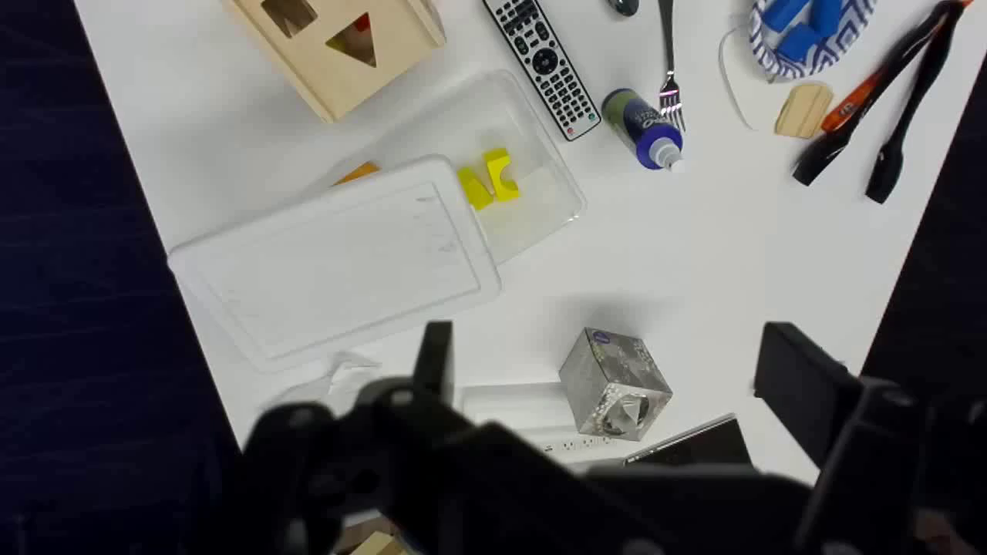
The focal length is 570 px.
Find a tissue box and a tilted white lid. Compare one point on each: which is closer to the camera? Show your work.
Tissue box: pixel (618, 381), depth ≈ 82.3 cm
Tilted white lid: pixel (340, 262), depth ≈ 65.5 cm
Depths: 65.5 < 82.3
Closer to the camera: tilted white lid
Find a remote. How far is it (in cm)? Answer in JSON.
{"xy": [546, 65], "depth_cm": 66.0}
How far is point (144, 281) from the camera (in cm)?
159.7
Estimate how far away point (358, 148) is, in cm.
70.7
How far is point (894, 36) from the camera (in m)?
0.72
